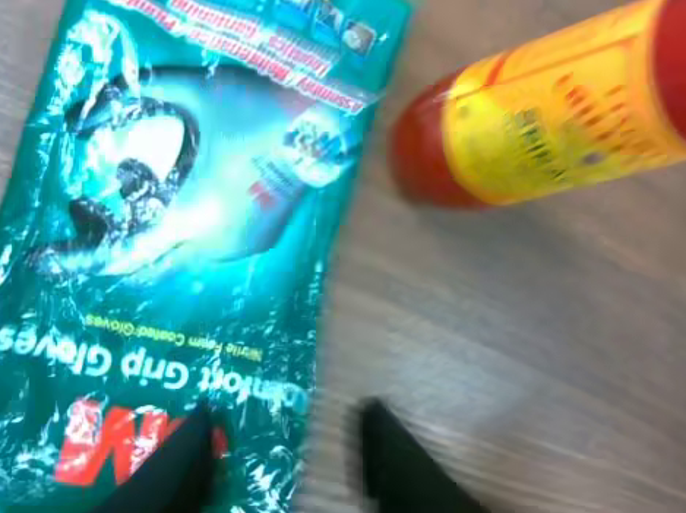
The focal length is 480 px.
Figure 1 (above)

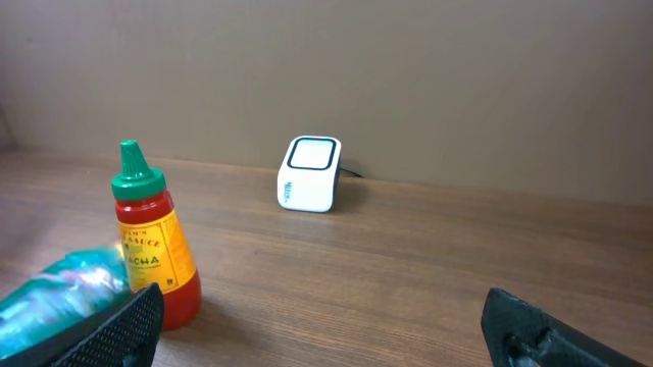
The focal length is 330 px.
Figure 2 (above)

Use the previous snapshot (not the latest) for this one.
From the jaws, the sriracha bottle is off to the right as seen in the photo.
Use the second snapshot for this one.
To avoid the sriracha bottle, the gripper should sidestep right.
